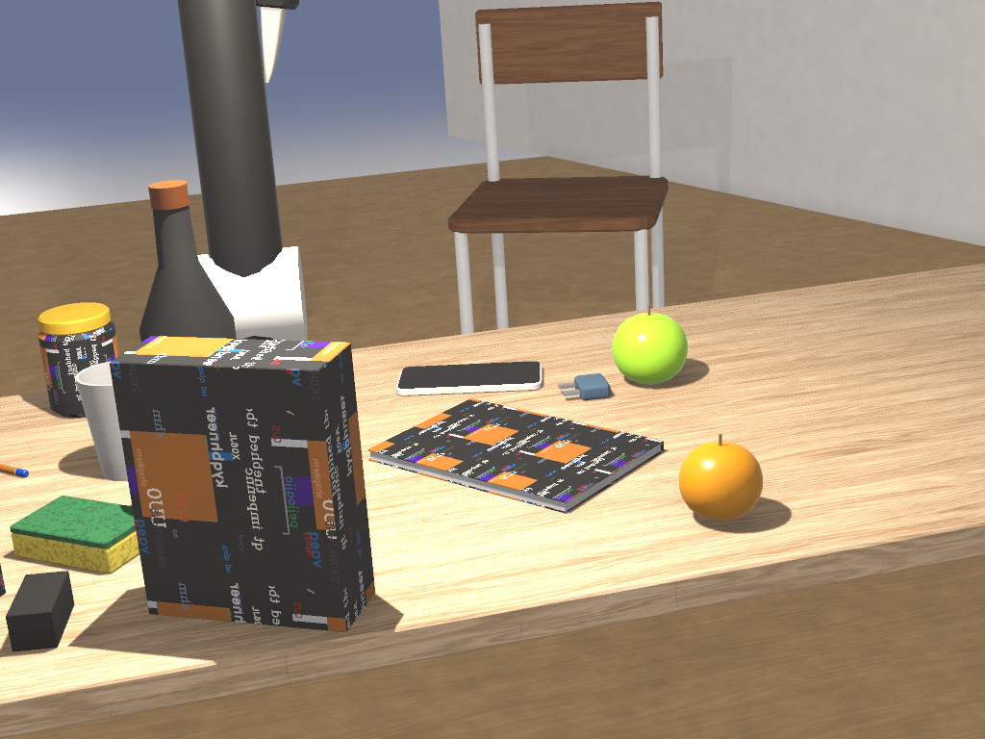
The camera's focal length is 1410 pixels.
farther target (the box at 246,479, the jar at 74,350)	the jar
distance from camera to the phone at 469,378	1.5 m
depth gap point 411,387 vs point 47,698	0.5 m
nearest pick (point 943,626, point 622,367)	point 622,367
point 592,442 distance from viewpoint	1.3 m
measured distance the box at 246,479 to the jar at 74,350	0.5 m
d(point 215,339, the phone at 469,378)	0.5 m
point-to-point distance point 622,367–point 411,387	0.2 m
